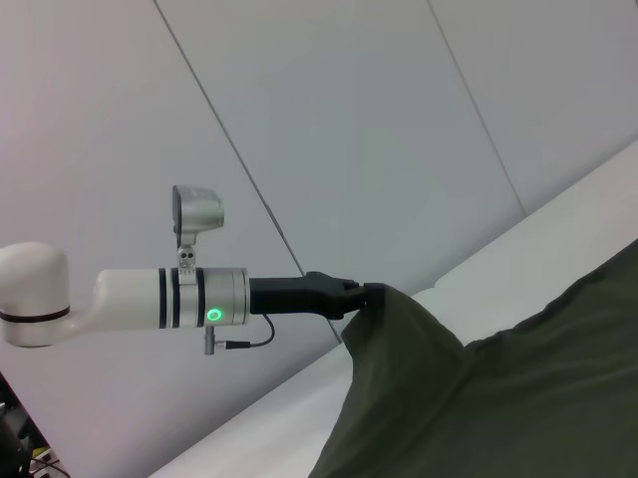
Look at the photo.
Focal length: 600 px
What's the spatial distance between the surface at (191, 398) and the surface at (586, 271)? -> 0.525 meters
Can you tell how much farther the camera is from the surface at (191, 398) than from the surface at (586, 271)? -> 0.135 meters
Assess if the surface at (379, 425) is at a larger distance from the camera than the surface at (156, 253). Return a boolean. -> False
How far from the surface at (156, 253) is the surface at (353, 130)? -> 0.336 meters
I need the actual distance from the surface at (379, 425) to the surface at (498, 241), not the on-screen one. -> 0.501 meters
